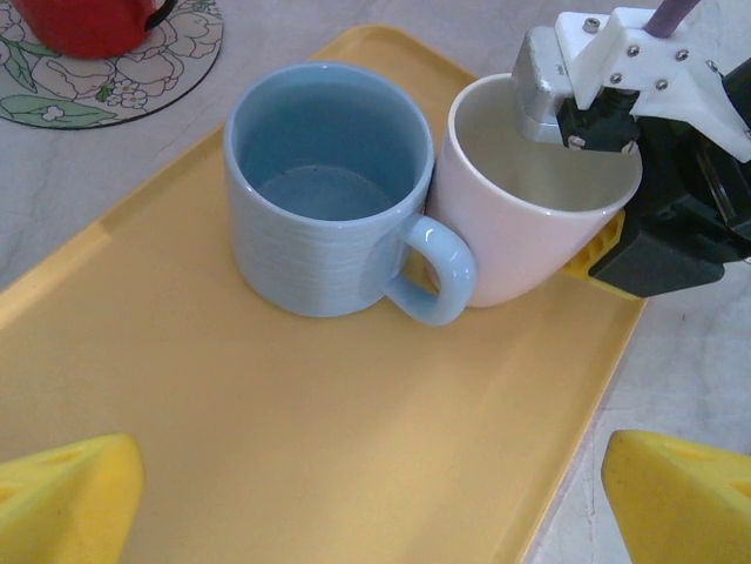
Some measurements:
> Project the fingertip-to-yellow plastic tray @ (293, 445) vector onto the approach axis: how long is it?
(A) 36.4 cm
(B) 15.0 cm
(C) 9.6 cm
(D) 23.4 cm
(C) 9.6 cm
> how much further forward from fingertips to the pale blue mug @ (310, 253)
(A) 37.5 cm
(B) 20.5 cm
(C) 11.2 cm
(C) 11.2 cm
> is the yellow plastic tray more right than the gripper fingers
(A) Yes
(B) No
(B) No
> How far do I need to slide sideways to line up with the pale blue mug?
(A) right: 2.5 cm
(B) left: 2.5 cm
(B) left: 2.5 cm
